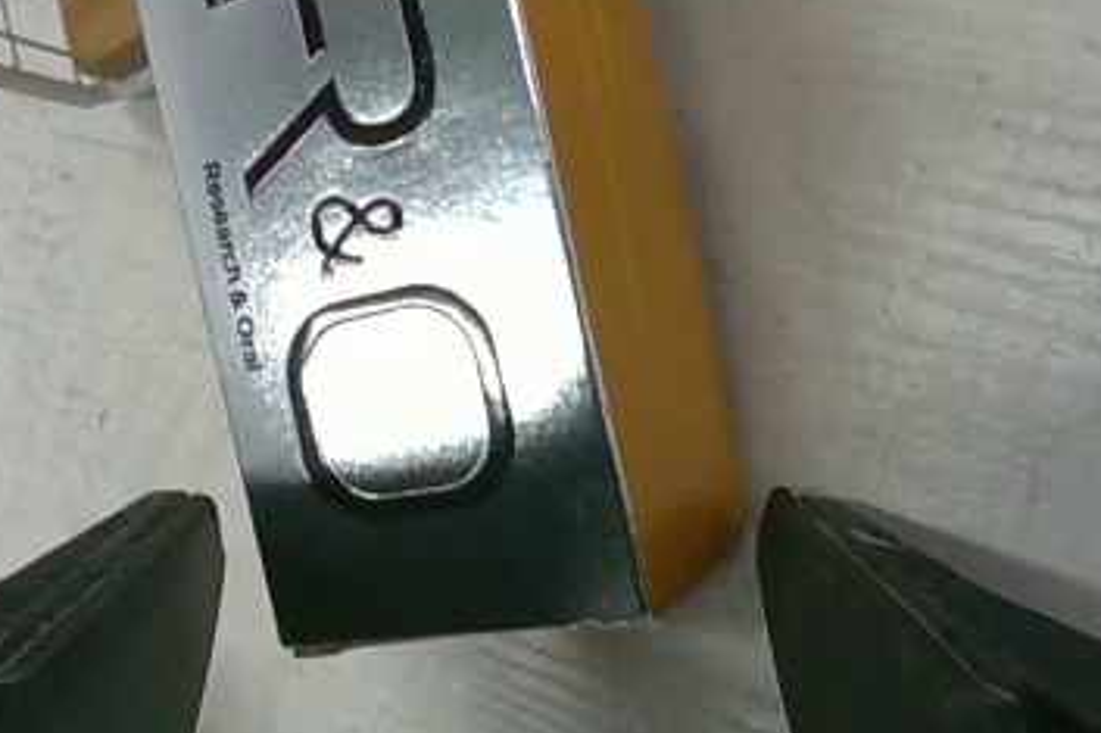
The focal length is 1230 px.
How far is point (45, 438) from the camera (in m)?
0.220
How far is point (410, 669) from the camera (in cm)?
18.0
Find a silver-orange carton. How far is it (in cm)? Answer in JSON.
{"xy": [413, 204], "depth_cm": 12.4}
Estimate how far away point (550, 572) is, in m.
0.125
